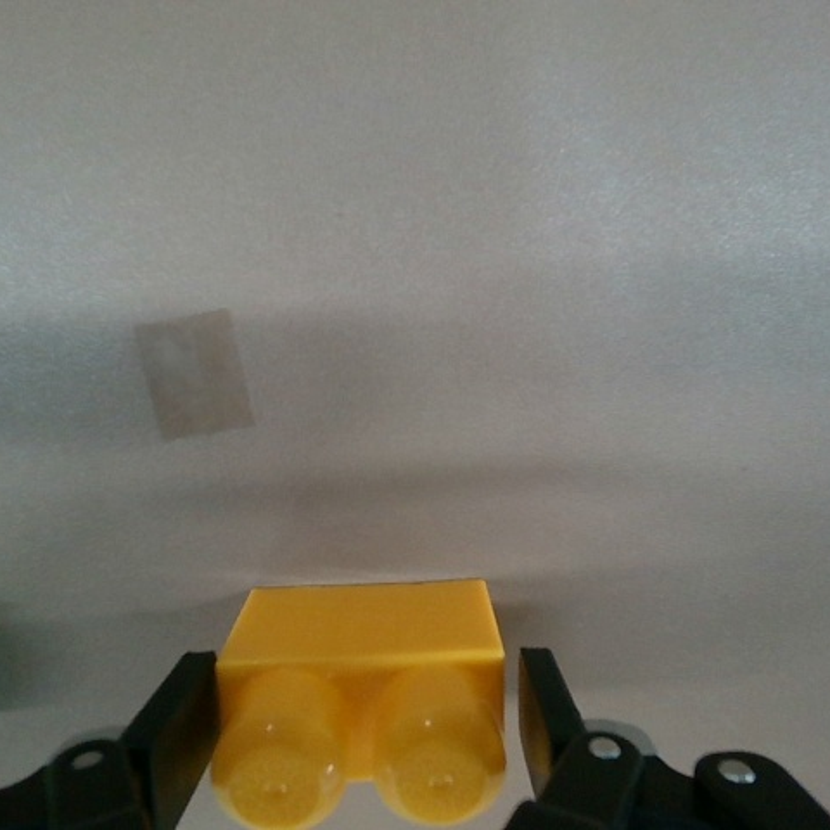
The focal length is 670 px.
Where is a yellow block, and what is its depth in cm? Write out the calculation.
Position in the image: (346, 682)
Opposite edges: (223, 709), (501, 700)
Size in pixels = √((501 - 223)² + (709 - 700)²) = 278 px
Physical size ≈ 6.0 cm
Distance from the camera = focal length · physical size / size in pixels = 670 · 6.0 / 278 = 14.5 cm
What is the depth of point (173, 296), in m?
0.164
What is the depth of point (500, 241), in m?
0.164
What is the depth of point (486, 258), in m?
0.165
